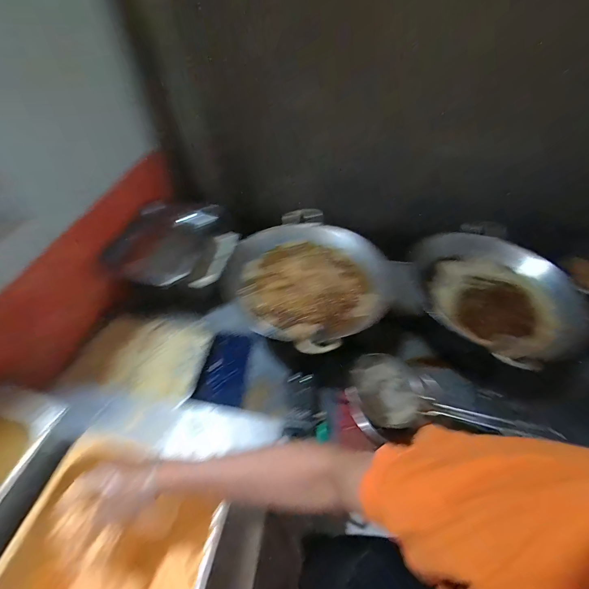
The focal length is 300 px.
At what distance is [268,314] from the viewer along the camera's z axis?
33.79 inches

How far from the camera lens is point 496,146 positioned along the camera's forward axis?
1.831 feet

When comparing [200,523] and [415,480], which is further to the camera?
[200,523]

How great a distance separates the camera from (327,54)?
2.568 ft

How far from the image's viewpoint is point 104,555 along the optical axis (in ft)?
1.27

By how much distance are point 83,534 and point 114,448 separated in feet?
0.32

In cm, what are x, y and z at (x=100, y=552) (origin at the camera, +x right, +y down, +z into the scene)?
(-24.9, 33.2, 38.6)

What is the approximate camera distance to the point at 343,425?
0.84 meters

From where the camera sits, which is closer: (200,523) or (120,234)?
(200,523)

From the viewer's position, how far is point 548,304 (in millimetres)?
850

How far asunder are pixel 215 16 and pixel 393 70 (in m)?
0.52

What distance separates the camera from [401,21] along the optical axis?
2.035 feet

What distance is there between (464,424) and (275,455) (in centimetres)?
58.6

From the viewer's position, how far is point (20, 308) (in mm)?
722

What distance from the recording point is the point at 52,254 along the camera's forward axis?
0.80 meters

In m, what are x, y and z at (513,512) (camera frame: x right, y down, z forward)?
(0.136, 0.136, 0.187)

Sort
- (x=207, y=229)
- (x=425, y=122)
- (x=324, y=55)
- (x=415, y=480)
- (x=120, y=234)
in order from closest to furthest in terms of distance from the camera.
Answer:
1. (x=415, y=480)
2. (x=425, y=122)
3. (x=324, y=55)
4. (x=120, y=234)
5. (x=207, y=229)

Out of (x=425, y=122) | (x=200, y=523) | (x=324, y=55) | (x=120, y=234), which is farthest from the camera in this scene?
(x=120, y=234)

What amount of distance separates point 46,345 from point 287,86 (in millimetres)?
976

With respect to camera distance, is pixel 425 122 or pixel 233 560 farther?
pixel 425 122

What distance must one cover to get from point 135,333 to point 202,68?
83.9 centimetres

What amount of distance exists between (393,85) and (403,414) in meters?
0.83

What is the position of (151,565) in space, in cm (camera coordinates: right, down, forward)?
(-22.1, 41.8, 46.4)
